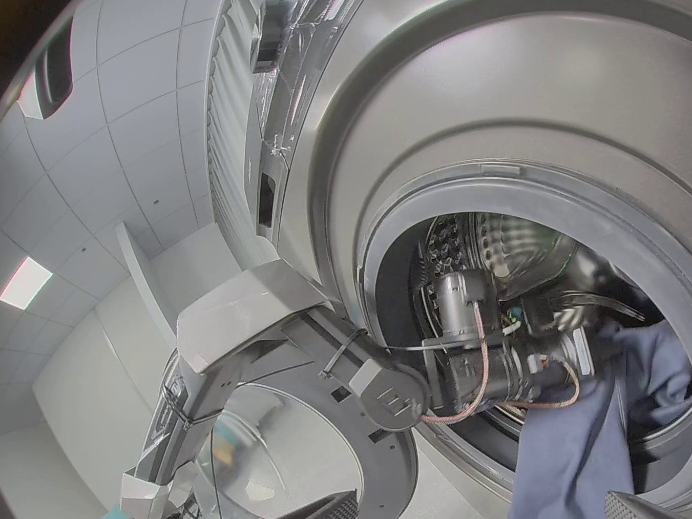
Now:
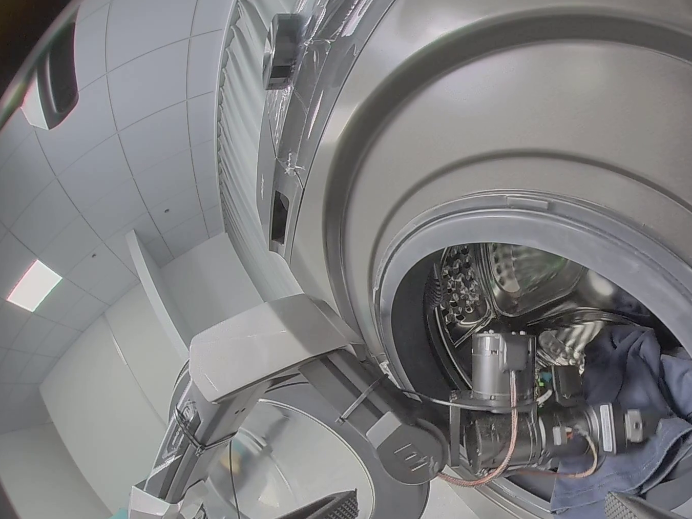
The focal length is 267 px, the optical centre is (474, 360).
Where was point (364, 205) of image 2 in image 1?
[347, 182]
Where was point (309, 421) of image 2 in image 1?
[301, 409]
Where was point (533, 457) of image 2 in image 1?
moved
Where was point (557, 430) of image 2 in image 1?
moved
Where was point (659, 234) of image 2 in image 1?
[631, 196]
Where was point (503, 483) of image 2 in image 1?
[490, 463]
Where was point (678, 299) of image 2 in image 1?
[653, 261]
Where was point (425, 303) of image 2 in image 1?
[411, 284]
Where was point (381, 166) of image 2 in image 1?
[362, 142]
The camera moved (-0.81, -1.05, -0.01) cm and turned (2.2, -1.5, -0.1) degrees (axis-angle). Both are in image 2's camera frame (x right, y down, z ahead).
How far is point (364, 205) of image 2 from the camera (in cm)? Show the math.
Match in image 1: (347, 182)
Lens distortion: too large to triangulate
Estimated depth: about 16.0 cm
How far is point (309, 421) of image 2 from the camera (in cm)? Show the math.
Match in image 1: (301, 409)
Lens distortion: too large to triangulate
Estimated depth: about 31.0 cm
